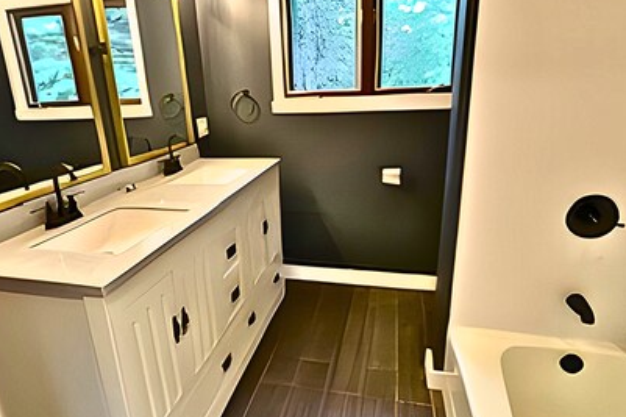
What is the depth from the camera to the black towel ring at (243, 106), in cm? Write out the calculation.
Edges: (234, 92), (256, 121)
Actual size across the line of sight ≈ 23.8 cm
Size in pixels = √((256 − 234)² + (121 − 92)²) = 36 px
Focal length ≈ 400 px
Distance = focal length × actual size ÷ size in pixels = 400 × 23.8 ÷ 36 = 264.4 cm
